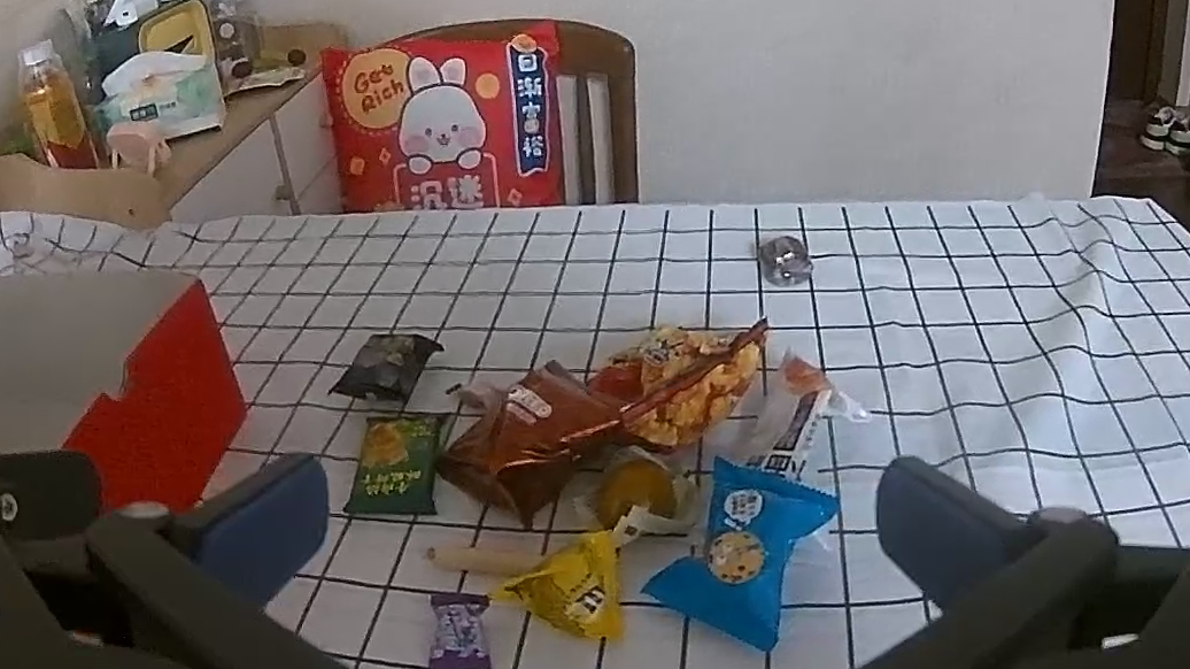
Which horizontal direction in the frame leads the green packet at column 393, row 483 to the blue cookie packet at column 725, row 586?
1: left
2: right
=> 2
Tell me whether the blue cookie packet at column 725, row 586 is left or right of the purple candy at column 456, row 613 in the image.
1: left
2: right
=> 2
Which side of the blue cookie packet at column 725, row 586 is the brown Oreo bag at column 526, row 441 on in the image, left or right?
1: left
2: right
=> 1
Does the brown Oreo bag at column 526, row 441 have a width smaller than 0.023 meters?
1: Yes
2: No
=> 2
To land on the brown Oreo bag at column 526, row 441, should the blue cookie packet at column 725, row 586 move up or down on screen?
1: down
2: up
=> 2
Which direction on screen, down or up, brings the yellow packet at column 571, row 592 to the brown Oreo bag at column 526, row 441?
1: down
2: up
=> 2
